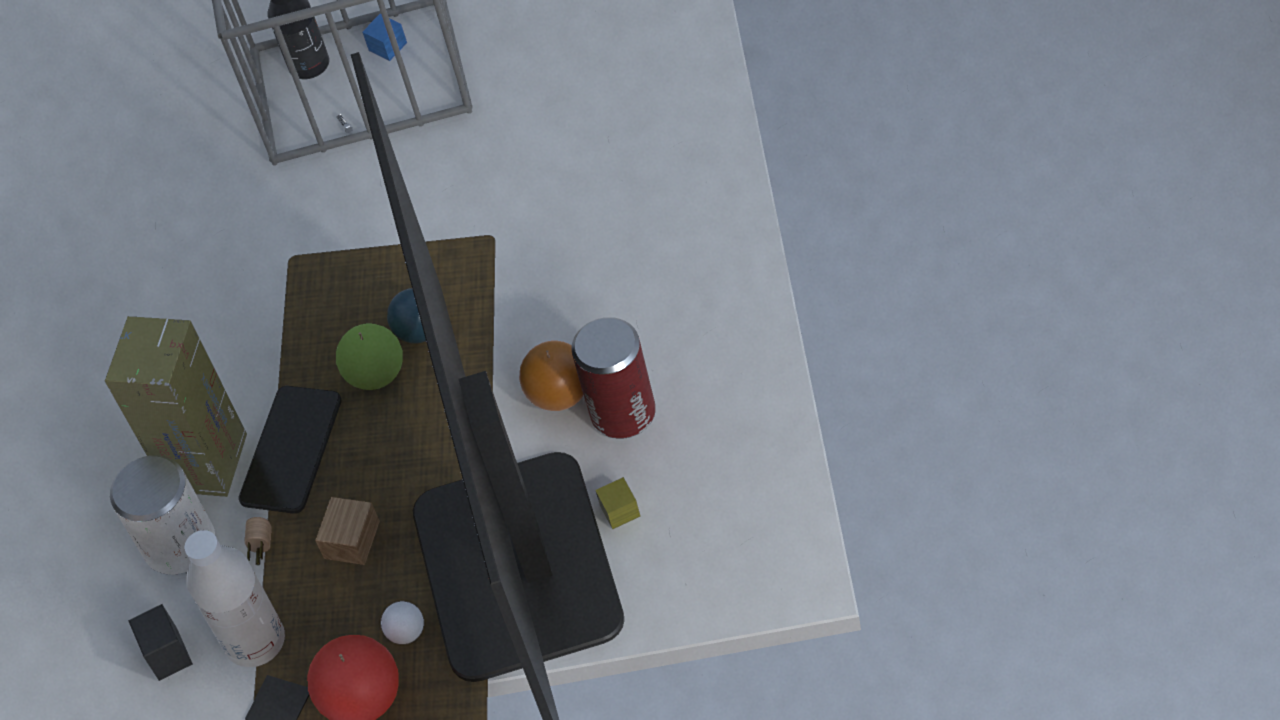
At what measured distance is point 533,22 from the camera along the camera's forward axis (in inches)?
108.74

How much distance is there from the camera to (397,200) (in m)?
2.06

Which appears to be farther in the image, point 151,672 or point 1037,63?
point 1037,63

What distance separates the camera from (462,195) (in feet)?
8.63

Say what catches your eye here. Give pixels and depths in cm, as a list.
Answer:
- ball (402,622): 229.6 cm
- can (158,511): 232.0 cm

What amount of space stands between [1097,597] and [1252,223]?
65.7 cm

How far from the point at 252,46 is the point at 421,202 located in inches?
12.40

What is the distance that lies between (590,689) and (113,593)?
985 millimetres

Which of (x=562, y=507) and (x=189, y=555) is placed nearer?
(x=189, y=555)

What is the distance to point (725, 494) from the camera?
2.37m

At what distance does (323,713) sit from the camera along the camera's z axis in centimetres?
225.0

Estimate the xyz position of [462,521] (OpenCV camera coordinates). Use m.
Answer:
(-0.172, 0.157, 2.383)

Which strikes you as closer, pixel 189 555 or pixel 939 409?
pixel 189 555

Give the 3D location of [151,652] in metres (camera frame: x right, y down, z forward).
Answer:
(-0.458, 0.274, 2.302)

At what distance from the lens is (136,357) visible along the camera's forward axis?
91.06 inches

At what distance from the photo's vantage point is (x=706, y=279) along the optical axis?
8.273 feet

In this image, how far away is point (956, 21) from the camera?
383.4 cm

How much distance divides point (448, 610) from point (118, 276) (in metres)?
0.59
